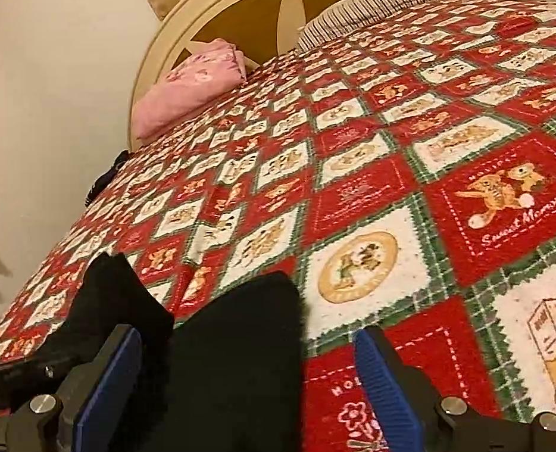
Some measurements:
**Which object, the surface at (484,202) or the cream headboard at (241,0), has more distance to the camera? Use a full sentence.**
Looking at the surface at (484,202) and the cream headboard at (241,0), the one further back is the cream headboard at (241,0).

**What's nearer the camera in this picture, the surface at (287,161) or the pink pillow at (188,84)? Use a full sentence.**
Comparing the surface at (287,161) with the pink pillow at (188,84), the nearer to the camera is the surface at (287,161).

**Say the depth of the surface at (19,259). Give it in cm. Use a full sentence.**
The surface at (19,259) lies at roughly 157.3 centimeters from the camera.

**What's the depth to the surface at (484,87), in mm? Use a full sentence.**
The depth of the surface at (484,87) is 352 millimeters.

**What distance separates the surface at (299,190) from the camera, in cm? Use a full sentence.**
The camera is separated from the surface at (299,190) by 37.4 centimeters.

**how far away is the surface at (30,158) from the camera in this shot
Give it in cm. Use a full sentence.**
Measured from the camera, the surface at (30,158) is 184.5 centimeters away.

